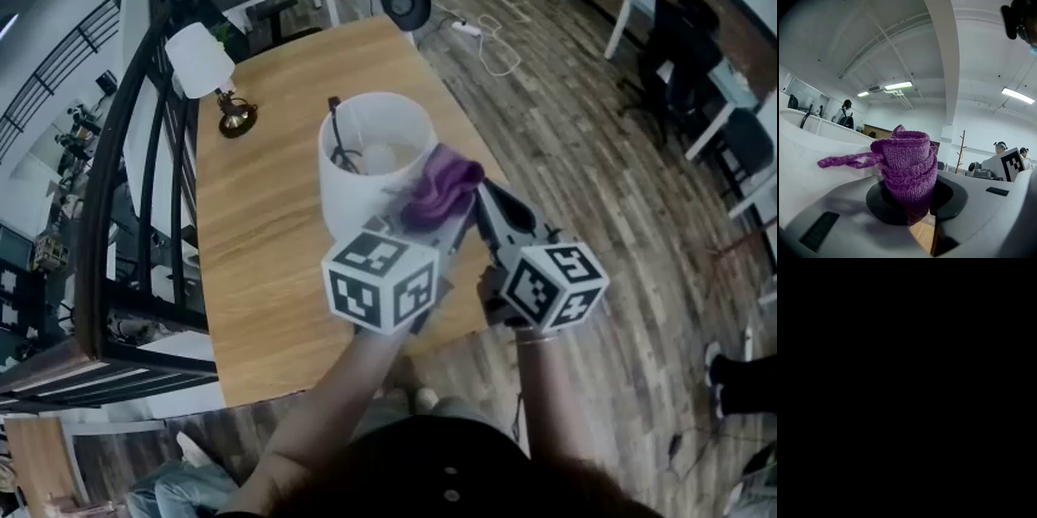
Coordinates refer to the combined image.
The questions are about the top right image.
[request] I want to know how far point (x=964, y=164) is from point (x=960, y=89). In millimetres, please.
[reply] 2805 mm
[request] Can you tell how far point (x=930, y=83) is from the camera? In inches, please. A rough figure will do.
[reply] 99 in
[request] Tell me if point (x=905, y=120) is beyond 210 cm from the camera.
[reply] Yes
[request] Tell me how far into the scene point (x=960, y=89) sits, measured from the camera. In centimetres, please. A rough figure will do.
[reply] 225 cm
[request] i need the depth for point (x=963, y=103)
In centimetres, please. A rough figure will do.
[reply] 269 cm
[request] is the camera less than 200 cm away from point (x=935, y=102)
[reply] No
